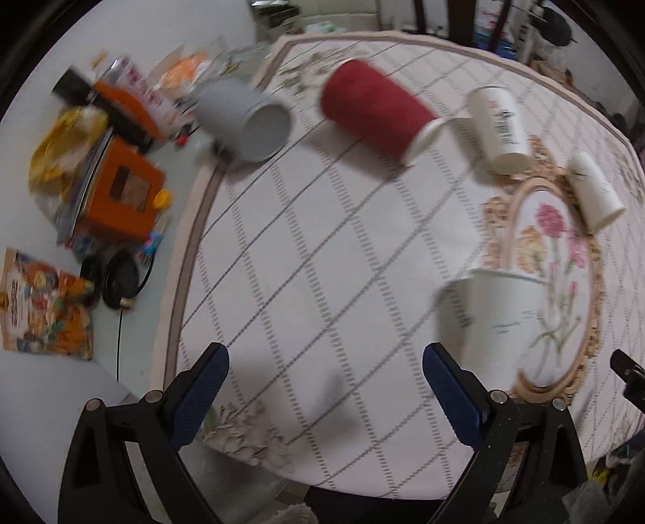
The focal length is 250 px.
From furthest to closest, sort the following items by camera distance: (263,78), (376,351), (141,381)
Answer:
(263,78) > (141,381) > (376,351)

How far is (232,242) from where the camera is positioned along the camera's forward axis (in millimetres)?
262

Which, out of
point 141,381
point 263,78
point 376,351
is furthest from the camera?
point 263,78

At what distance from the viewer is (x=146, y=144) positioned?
338mm

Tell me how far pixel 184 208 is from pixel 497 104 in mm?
411

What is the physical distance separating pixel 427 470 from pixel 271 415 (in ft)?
0.56

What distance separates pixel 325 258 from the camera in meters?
0.24

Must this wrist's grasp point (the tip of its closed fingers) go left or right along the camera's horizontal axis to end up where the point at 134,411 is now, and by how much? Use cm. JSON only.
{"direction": "left", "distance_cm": 6.2}

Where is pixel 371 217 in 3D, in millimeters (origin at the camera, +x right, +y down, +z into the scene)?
(47, -55, 238)

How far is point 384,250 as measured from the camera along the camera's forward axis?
229 mm

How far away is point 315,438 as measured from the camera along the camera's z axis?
20.2cm

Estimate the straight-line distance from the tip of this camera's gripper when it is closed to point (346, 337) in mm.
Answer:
94

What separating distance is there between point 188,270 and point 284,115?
217mm

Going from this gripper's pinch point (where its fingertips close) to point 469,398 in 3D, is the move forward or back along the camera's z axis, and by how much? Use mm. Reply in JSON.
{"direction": "back", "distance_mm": 63}

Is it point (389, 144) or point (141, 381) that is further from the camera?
point (141, 381)

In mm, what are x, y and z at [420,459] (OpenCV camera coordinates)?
(94, 183, 178)

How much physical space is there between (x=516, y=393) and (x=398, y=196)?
243 mm

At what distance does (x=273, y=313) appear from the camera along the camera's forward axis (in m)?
0.24

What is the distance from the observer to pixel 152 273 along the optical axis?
285mm

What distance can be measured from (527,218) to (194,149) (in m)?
0.47

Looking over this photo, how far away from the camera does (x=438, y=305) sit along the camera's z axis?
209 mm

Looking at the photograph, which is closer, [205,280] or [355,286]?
[355,286]

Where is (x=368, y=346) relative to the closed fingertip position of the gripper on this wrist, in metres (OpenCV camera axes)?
(0.040, 0.032, 0.083)

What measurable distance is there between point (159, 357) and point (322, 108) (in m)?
0.35

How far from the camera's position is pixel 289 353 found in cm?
22.5

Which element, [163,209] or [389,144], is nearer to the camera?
[389,144]

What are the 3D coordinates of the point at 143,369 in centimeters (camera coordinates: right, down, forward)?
(-25.3, 13.5, 25.8)
